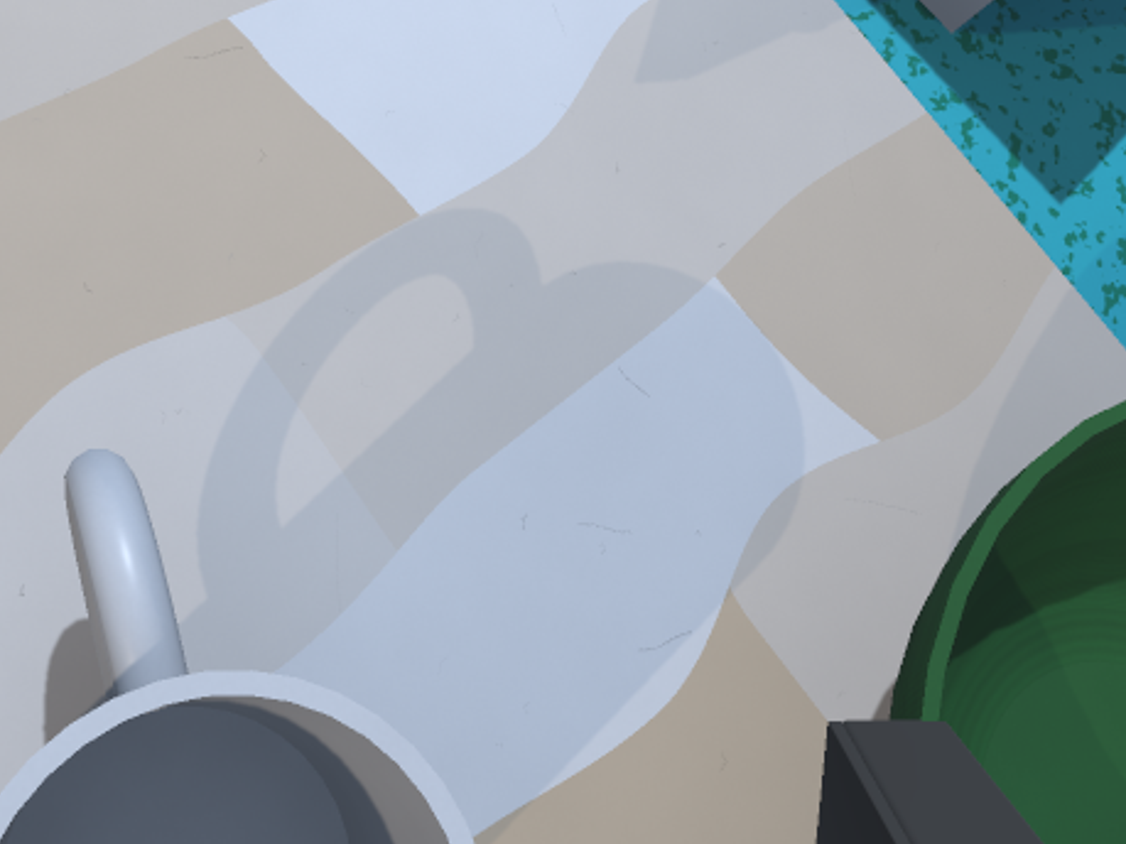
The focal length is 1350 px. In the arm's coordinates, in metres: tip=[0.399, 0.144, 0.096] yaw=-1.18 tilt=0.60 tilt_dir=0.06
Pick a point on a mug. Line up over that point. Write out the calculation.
Mug: pixel (204, 759)
Going straight down, the gripper lands at: (162, 759)
Offset right in the picture: about 0.008 m
Offset up in the picture: about 0.000 m
Picture right, in the arm's axes = (cos(yaw), sin(yaw)) = (cos(-1.18), sin(-1.18)) = (0.381, -0.925)
Picture up, in the arm's axes = (-sin(yaw), cos(yaw)) = (0.925, 0.381)
Move = offset right * picture right + offset up * picture up = 0.008 * (0.381, -0.925) + 0.000 * (0.925, 0.381) = (0.003, -0.007) m
Goal = tip + move = (0.399, 0.144) + (0.003, -0.007) = (0.402, 0.137) m
Distance to move = sqrt(0.003^2 + (-0.007)^2) = 0.008 m
Lined up to begin with (within 0.02 m)? 0.008 < 0.02, so yes
